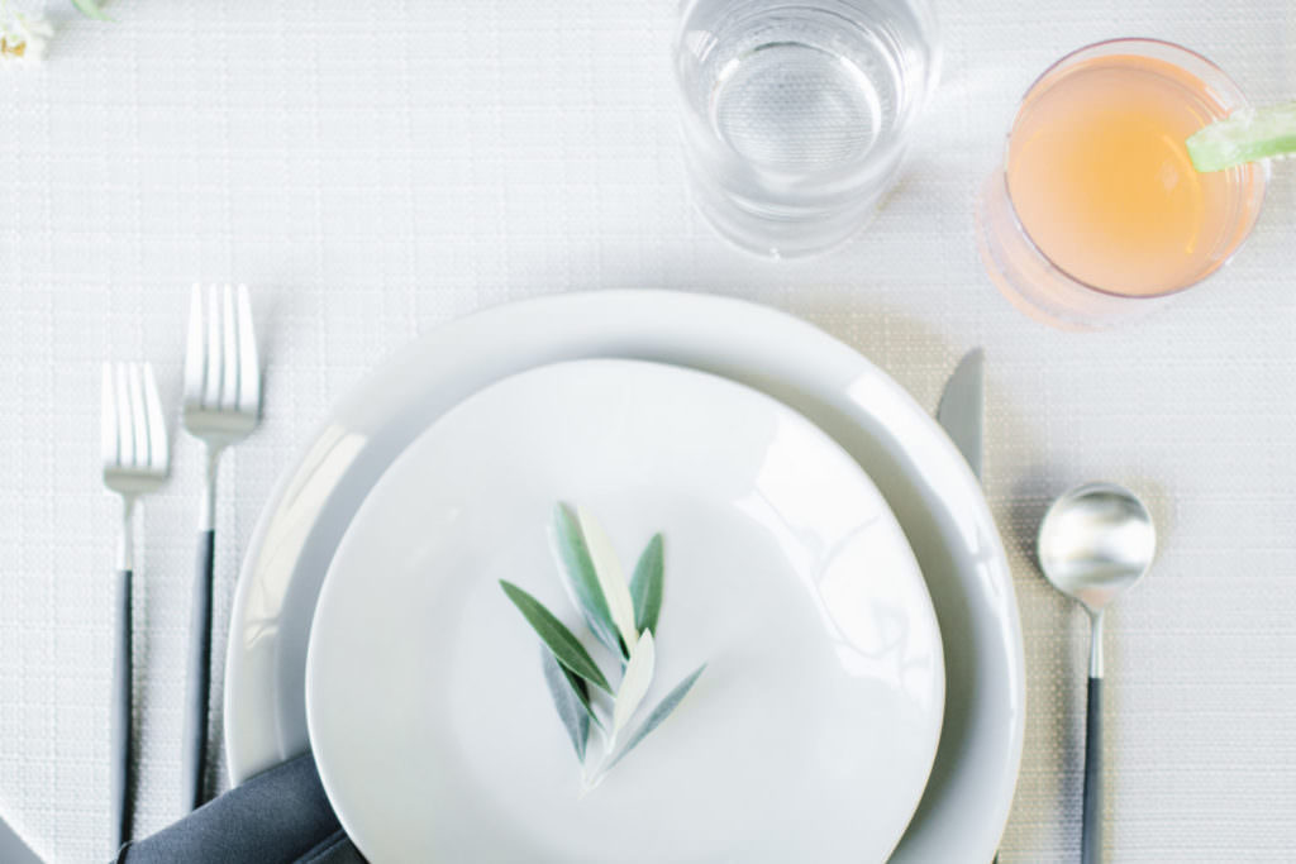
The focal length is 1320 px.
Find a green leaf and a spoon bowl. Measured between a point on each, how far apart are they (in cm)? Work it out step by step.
Green leaf: at (582, 577), depth ≈ 42.5 cm
Spoon bowl: at (1096, 543), depth ≈ 43.9 cm
Difference in the image plane ≈ 17.1 cm
Depth difference = 43.9 - 42.5 = 1.4 cm
Distance = sqrt(difference in the image plane^2 + depth difference^2) = sqrt(17.1^2 + 1.4^2) = 17.2 cm
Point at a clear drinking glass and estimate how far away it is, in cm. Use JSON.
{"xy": [1114, 186], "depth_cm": 44.1}
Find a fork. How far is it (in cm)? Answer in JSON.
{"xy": [217, 429], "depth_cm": 45.7}
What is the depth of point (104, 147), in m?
0.47
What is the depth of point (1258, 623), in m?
0.45
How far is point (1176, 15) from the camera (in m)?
0.46
